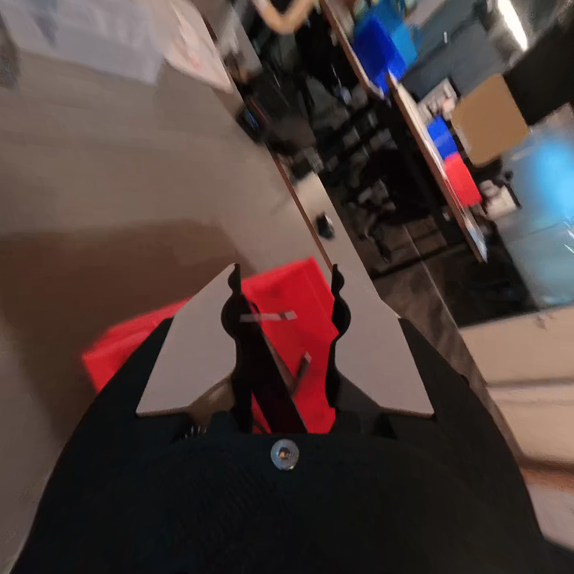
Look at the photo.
Q: Does the camera see the spot at pixel [404, 388] at a greater distance than the spot at pixel [560, 252]?
A: nope
Q: From where this photo was taken, how far away is the spot at pixel [505, 364]? Use a full sentence.
A: Seen from the camera, the spot at pixel [505, 364] lies at a depth of 3.42 meters.
Q: 1 meter — is the spot at pixel [557, 452] closer than that to the camera?
A: nope
Q: How much distance lies between the spot at pixel [557, 452] and the spot at pixel [560, 252], point to point? Use a full sentence.
A: The spot at pixel [560, 252] lies at a distance from the spot at pixel [557, 452] of about 2.85 meters.
Q: What distance separates the spot at pixel [328, 42] from the spot at pixel [182, 398]? Use a full sentence.
A: The spot at pixel [328, 42] and the spot at pixel [182, 398] are 2.33 meters apart.
